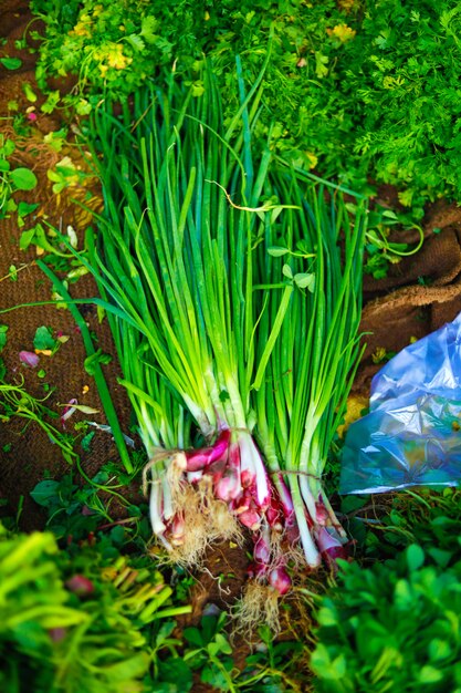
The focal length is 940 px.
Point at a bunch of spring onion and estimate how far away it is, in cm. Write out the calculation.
Position in the image: (224, 320)
Edge pixels: (185, 90), (278, 590)
Size in pixels = sqrt((278 - 185)^2 + (590 - 90)^2) = 509 px
Physical size ≈ 40.0 cm
Depth = focal length * physical size / size in pixels = 940 * 40.0 / 509 = 73.9 cm
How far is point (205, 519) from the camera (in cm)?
70.3
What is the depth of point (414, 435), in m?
0.80
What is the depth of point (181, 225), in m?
0.73
